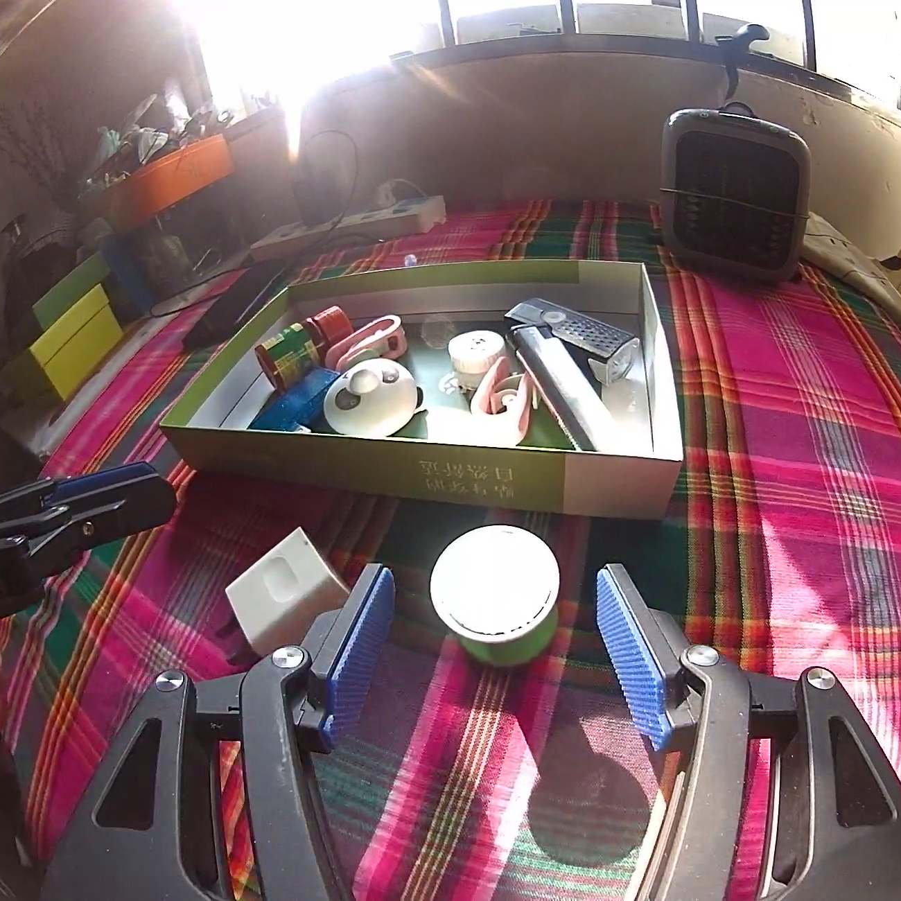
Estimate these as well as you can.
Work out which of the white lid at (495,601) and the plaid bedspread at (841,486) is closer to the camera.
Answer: It's the white lid.
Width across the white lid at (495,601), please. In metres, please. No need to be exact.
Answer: 0.03 metres, roughly.
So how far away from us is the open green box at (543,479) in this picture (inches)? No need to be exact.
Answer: I'd estimate 5 inches.
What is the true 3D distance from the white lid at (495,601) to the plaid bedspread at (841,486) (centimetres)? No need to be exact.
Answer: roughly 16 centimetres
